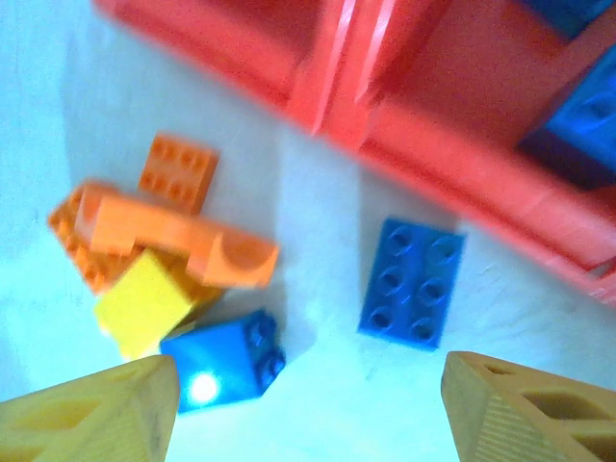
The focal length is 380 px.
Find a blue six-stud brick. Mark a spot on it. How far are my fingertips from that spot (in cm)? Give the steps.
Where the fingertips would meet: pixel (309, 374), depth ≈ 9.3 cm
Blue six-stud brick: pixel (413, 281), depth ≈ 14.7 cm
Forward = object depth - fingertip depth = 14.7 - 9.3 = 5.4 cm
Right of the fingertips ≈ 4.1 cm
Down from the fingertips ≈ -1.6 cm
Straight-line distance = √(forward² + right² + down²) = √(5.4² + 4.1² + (-1.6)²) = 7.0 cm
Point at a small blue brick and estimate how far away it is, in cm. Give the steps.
Pixel: (224, 358)
Edge pixels: (214, 324), (237, 401)
Apparent size = √((237 - 214)² + (401 - 324)²) = 80 px
Actual size ≈ 3.2 cm
Distance = focal length × actual size / apparent size = 380 × 3.2 / 80 = 15.2 cm
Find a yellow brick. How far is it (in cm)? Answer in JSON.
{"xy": [143, 299], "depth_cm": 15.9}
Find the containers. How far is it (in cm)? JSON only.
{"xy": [452, 168], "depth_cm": 12.7}
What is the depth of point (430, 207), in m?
0.167
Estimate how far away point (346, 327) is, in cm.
17.3
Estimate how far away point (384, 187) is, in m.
0.171
